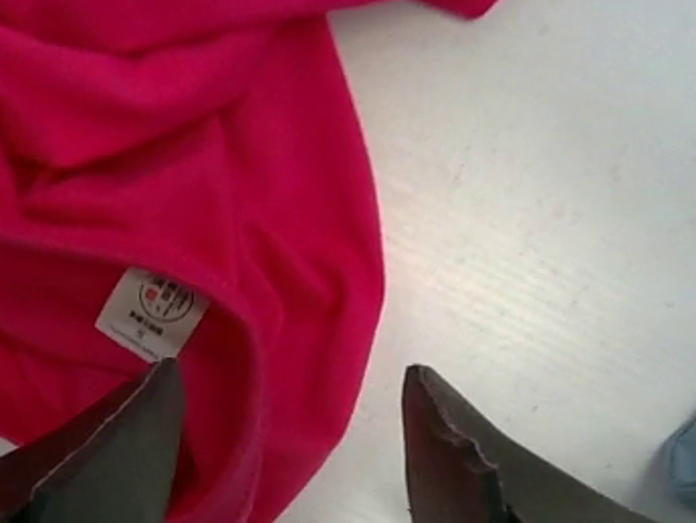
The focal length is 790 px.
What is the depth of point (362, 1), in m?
0.245
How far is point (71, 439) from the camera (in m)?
0.103
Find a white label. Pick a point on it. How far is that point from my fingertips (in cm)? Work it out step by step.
Where the fingertips would meet: pixel (289, 384), depth ≈ 14.9 cm
White label: pixel (150, 316), depth ≈ 22.5 cm
Ahead = object depth − fingertip depth = 22.5 − 14.9 = 7.6 cm
Right of the fingertips ≈ -4.3 cm
Down from the fingertips ≈ -1.1 cm
Straight-line distance = √(ahead² + right² + down²) = √(7.6² + (-4.3)² + (-1.1)²) = 8.8 cm
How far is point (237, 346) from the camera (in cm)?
21.7
